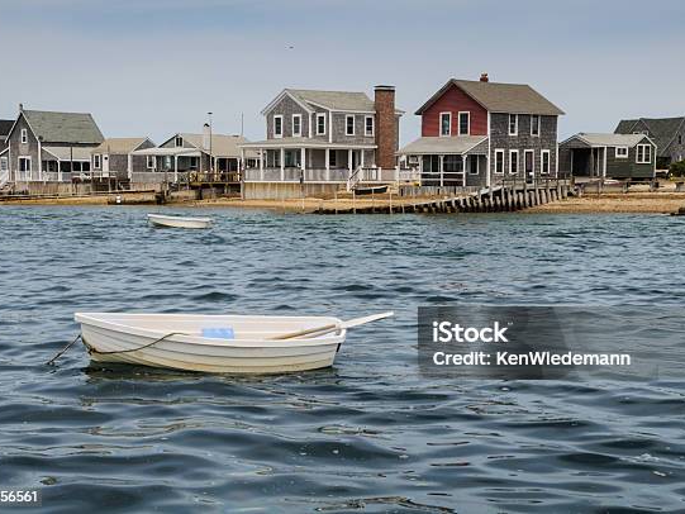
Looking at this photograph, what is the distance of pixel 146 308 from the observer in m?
23.7

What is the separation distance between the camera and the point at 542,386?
588 inches

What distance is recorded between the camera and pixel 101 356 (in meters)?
15.7

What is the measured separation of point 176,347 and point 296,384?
1822 mm

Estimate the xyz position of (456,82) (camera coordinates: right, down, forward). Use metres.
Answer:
(8.02, -12.26, 73.58)

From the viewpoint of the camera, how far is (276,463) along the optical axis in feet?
36.7

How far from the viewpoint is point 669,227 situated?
54408 millimetres

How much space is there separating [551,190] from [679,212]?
431 inches

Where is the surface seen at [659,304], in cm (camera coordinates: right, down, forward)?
(733, 110, 2419)

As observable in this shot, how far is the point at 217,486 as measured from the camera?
10.4 meters

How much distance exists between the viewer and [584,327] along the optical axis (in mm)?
20631

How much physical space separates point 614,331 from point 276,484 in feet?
36.4

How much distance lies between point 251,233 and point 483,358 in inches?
1397

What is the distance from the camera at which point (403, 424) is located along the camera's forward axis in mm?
12770

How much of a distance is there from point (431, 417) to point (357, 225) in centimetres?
4319

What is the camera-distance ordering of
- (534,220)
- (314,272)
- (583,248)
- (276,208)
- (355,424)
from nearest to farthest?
(355,424), (314,272), (583,248), (534,220), (276,208)

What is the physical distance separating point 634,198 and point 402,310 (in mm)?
49106

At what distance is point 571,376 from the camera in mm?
15692

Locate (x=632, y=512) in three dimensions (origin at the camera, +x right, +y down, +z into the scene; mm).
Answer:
(2698, 2374, 9720)

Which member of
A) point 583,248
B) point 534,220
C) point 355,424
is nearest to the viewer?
point 355,424

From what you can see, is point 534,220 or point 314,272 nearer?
point 314,272

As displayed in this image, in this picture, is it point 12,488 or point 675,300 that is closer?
point 12,488

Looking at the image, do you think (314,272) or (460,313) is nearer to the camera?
(460,313)
